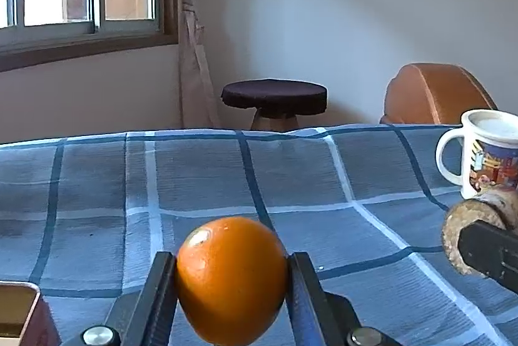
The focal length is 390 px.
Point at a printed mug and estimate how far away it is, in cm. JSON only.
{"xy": [497, 140], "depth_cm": 33.5}
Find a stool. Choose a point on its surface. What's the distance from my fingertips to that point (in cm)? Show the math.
Where the fingertips would meet: at (226, 263), depth ≈ 13.1 cm
Stool: at (278, 100), depth ≈ 208.4 cm
Ahead = object depth − fingertip depth = 208.4 − 13.1 = 195.3 cm
Right of the fingertips ≈ 27.7 cm
Down from the fingertips ≈ -37.8 cm
Distance = √(ahead² + right² + down²) = √(195.3² + 27.7² + (-37.8)²) = 200.8 cm
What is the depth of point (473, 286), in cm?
24.5
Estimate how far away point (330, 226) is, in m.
0.356
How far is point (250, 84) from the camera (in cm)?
233.3
